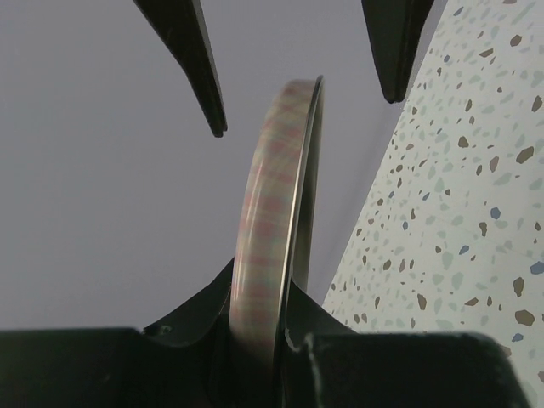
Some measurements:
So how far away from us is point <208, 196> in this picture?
64 cm

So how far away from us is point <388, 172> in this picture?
62 cm

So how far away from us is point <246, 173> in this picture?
65 cm

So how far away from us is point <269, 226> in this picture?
7 cm

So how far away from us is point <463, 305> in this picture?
38 cm

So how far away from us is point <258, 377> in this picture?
7 cm

